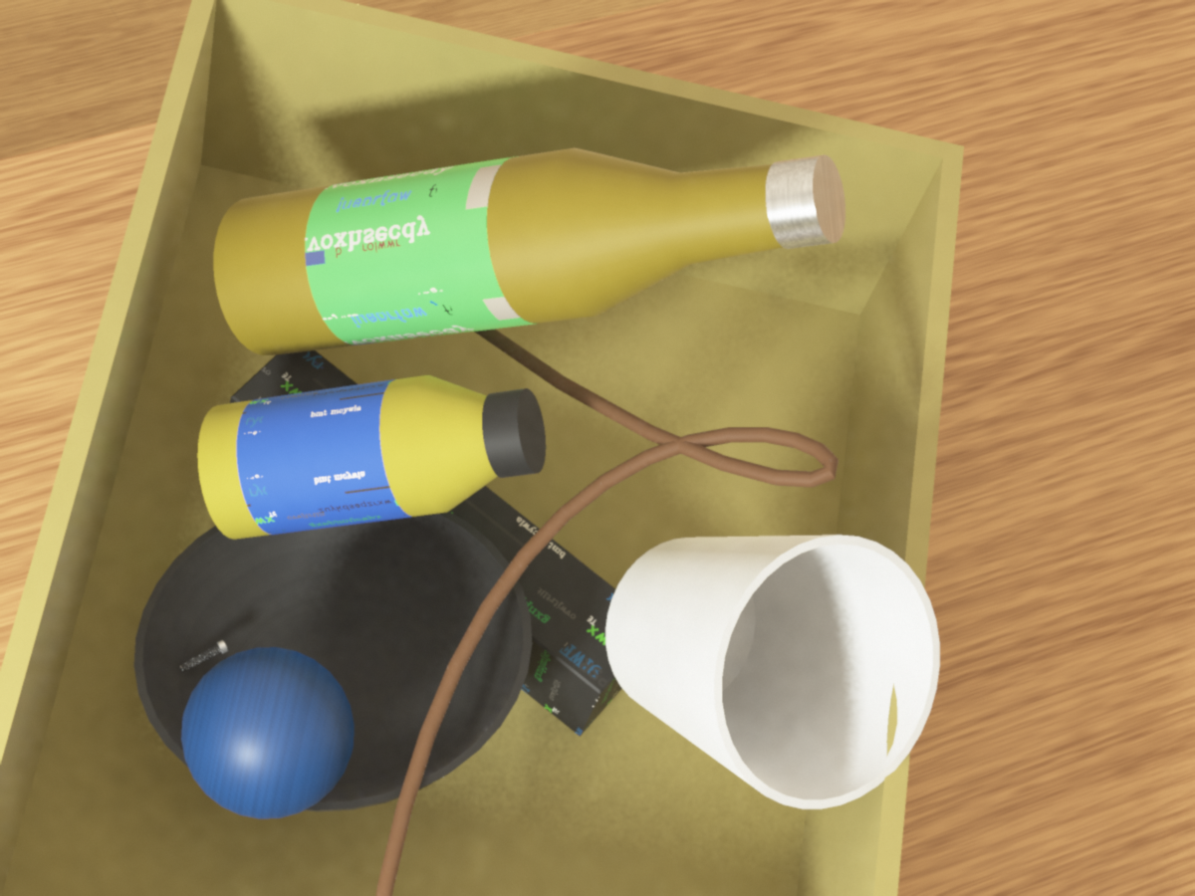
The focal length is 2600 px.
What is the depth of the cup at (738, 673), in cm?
91.5
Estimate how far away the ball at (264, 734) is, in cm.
83.6
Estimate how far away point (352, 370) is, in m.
1.045
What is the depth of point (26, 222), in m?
1.053
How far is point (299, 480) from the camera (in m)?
0.905
